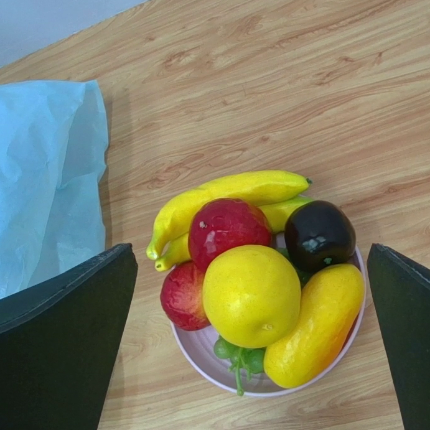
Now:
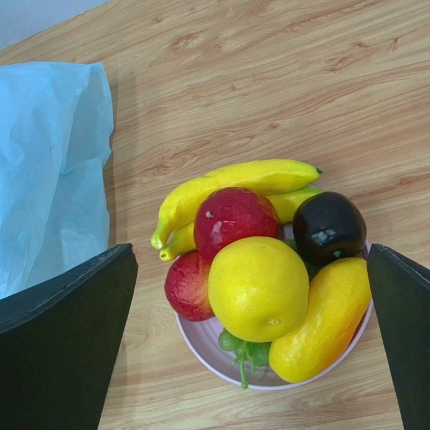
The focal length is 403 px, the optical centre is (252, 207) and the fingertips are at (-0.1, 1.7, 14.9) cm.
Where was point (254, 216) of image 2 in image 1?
[246, 226]
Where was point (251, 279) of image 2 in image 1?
[244, 286]
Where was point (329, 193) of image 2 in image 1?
[319, 202]
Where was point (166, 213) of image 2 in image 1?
[161, 225]
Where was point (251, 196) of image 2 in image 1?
[243, 206]
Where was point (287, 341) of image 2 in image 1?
[281, 346]
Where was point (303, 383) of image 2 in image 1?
[298, 389]
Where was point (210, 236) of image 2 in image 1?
[204, 245]
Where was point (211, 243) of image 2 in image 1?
[205, 252]
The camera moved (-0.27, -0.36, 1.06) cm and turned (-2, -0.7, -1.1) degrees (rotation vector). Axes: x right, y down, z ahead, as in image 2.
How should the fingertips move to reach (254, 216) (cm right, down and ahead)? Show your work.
Match in image 1: (246, 226)
Lens distortion: small
Corrected for the turn = (246, 226) rotated by (2, 0.7, 1.1) degrees = (251, 212)
Parallax in y = 212 − 216 = -4 px, too small to triangulate
Depth ≈ 33.0 cm
Right of the camera = (x − centre x) × depth / focal length = (254 − 252) × 33.0 / 403 = 0.2 cm
Down from the camera = (y − centre y) × depth / focal length = (216 − 207) × 33.0 / 403 = 0.7 cm
From the fingertips = (right, down, depth) − fingertips = (0.2, 0.7, 33.0) − (-0.1, 1.7, 14.9) = (0.3, -1.0, 18.1) cm
Between the fingers? no
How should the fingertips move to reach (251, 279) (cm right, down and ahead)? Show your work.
Match in image 1: (244, 286)
Lens distortion: small
Corrected for the turn = (244, 286) rotated by (2, 0.7, 1.1) degrees = (248, 271)
Parallax in y = 271 − 279 = -8 px, too small to triangulate
Depth ≈ 28.3 cm
Right of the camera = (x − centre x) × depth / focal length = (251 − 252) × 28.3 / 403 = -0.1 cm
Down from the camera = (y − centre y) × depth / focal length = (279 − 207) × 28.3 / 403 = 5.1 cm
From the fingertips = (right, down, depth) − fingertips = (-0.1, 5.1, 28.3) − (-0.1, 1.7, 14.9) = (0.0, 3.4, 13.4) cm
Between the fingers? no
